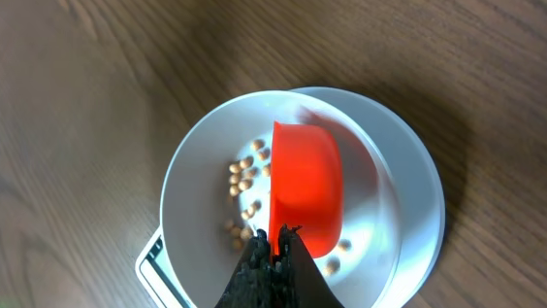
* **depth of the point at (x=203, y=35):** 0.270 meters.
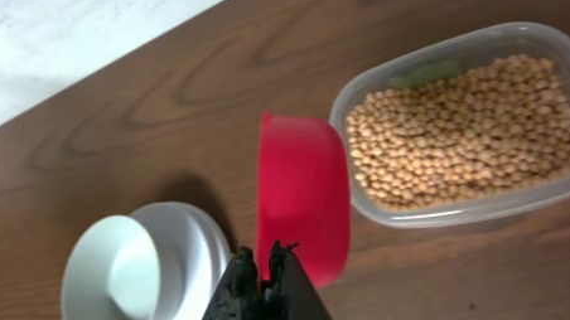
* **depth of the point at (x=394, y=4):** 0.396 meters.
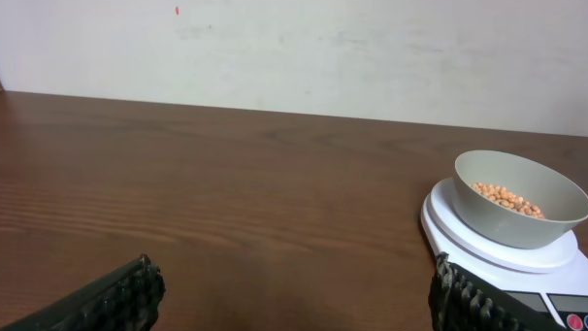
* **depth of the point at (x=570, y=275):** 0.284 meters.
